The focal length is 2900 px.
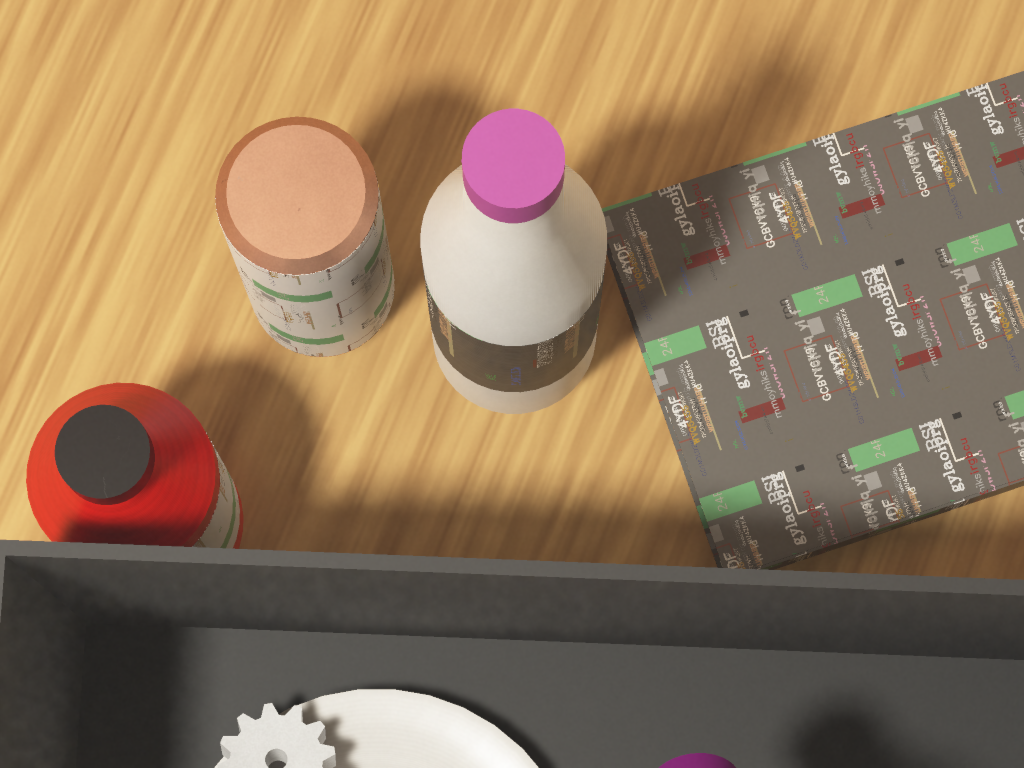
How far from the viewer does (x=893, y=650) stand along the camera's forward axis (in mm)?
1023

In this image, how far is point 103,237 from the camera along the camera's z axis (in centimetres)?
107.2

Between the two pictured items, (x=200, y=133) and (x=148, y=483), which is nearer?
(x=148, y=483)

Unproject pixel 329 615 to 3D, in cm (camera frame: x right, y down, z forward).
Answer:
(-6.2, 7.9, 99.0)

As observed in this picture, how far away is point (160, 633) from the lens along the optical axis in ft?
3.41

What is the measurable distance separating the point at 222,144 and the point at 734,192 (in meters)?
0.19

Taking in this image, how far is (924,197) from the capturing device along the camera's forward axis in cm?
105.6

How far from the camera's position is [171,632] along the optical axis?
40.90 inches

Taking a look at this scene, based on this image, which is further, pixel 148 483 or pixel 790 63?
pixel 790 63

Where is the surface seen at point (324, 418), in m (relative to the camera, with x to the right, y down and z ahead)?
(-0.068, 0.013, 1.058)

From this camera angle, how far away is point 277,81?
1.08 m

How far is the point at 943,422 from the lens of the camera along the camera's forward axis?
103.9cm

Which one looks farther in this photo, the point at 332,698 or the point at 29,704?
the point at 332,698

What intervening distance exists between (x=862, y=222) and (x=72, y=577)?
32.2 centimetres

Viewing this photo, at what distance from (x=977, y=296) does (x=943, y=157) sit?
0.175 ft

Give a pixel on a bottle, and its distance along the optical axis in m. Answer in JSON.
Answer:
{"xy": [131, 473], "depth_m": 0.909}

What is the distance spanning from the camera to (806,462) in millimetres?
1036

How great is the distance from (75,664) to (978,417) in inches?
13.11
